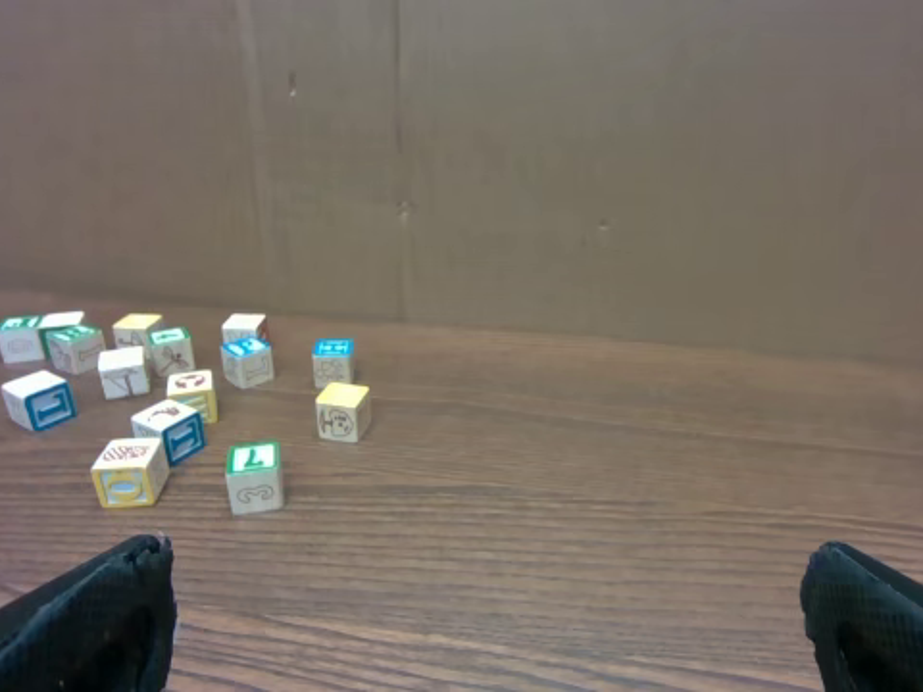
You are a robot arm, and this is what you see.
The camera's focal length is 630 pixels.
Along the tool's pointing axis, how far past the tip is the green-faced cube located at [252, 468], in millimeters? 232
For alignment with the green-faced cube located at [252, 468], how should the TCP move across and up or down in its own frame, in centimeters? left 15.1 and down 14.9
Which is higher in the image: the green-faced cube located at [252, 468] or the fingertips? the green-faced cube located at [252, 468]
